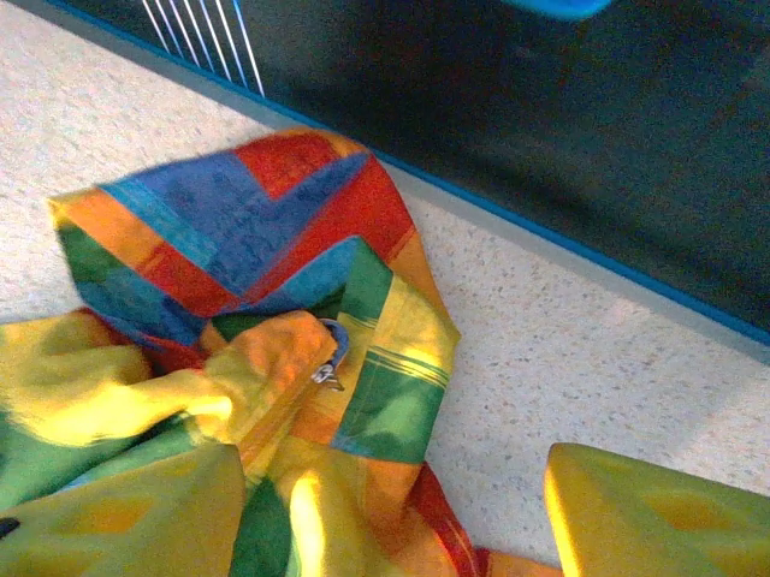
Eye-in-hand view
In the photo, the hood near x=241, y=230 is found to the left of the gripper.
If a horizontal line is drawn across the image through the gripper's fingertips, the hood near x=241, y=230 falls above it.
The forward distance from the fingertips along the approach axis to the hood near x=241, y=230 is 220 mm.
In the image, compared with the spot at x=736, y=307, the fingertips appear lower.
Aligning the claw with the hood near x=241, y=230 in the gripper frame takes 96 mm to the left and 25 mm down.
